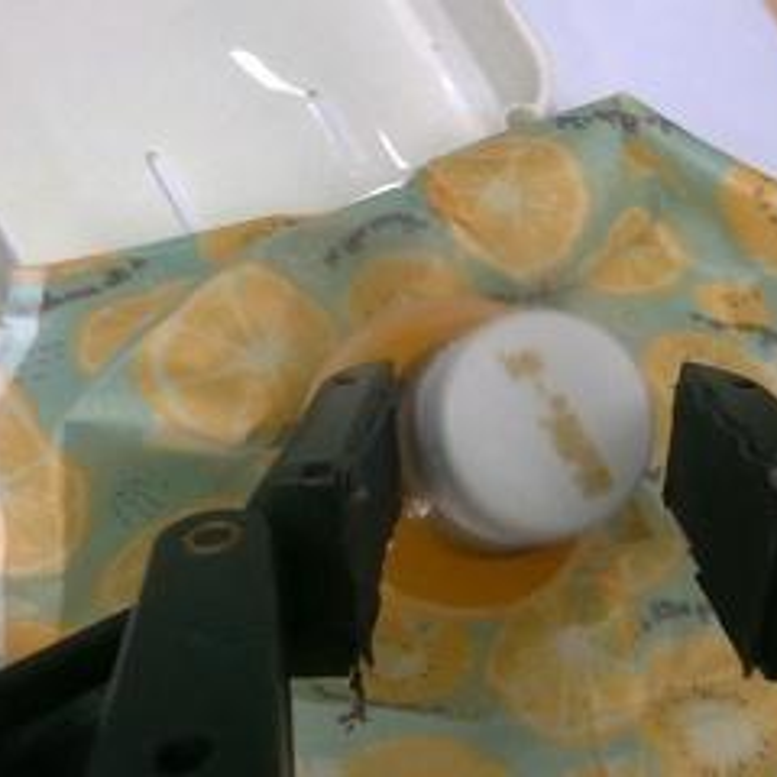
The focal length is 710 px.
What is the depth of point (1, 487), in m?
0.163
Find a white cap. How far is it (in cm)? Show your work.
Position in the image: (529, 396)
Opposite edges: (496, 323), (567, 535)
Span in the image = √((567 − 496)² + (535 − 323)²) = 224 px
Real span ≈ 3.2 cm
Distance from the camera = focal length × real span / span in the image = 710 × 3.2 / 224 = 10.1 cm
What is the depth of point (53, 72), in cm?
24.1
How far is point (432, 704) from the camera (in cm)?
16.8
